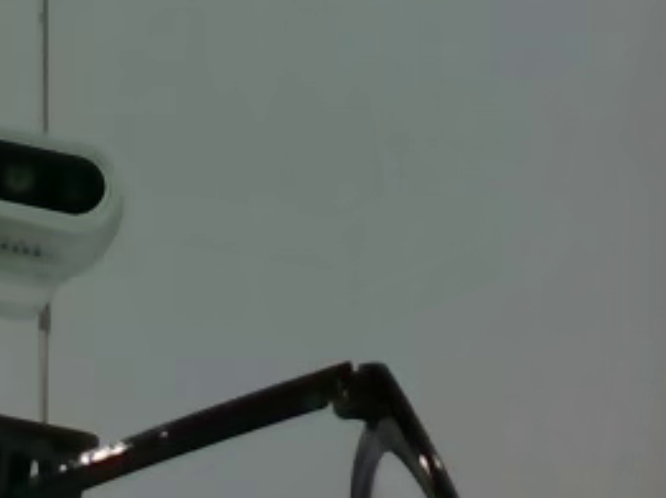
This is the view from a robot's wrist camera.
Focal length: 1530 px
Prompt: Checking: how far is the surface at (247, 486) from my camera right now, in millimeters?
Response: About 787 millimeters from the camera.

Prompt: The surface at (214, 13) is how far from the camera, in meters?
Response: 0.729 meters, roughly.

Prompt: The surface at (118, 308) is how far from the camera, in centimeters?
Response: It's 75.0 centimeters away.

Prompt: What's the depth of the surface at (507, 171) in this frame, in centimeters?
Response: 78.5 centimeters or so.

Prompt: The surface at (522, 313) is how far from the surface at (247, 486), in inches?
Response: Close to 6.5 inches.

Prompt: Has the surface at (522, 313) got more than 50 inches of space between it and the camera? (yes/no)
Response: No.

